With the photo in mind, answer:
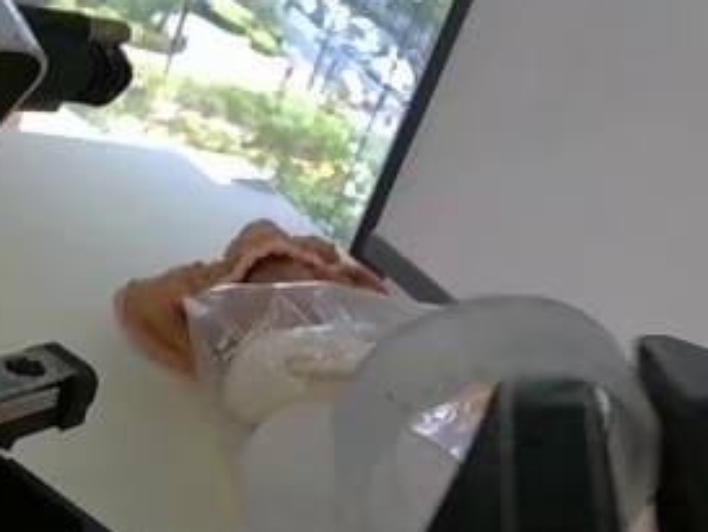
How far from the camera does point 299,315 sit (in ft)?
1.774

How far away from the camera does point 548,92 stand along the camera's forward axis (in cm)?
77.2

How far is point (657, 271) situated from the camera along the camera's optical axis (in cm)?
68.4

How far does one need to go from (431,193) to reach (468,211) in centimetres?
4.5

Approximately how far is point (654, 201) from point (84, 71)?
22.61 inches

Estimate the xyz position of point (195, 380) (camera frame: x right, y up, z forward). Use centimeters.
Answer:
(-8.7, -6.5, 58.8)

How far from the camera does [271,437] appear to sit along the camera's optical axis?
11.1cm

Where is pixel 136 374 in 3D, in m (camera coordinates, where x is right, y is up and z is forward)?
(-0.117, -0.060, 0.575)

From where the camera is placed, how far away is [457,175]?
0.833 meters

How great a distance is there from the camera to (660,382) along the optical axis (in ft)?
0.275

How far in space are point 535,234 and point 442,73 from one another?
17.4cm

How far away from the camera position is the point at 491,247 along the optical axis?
0.799m

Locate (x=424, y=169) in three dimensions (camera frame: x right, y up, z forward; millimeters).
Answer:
(60, 79, 861)

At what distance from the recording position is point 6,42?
0.132 meters

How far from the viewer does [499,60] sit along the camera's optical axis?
2.662 ft
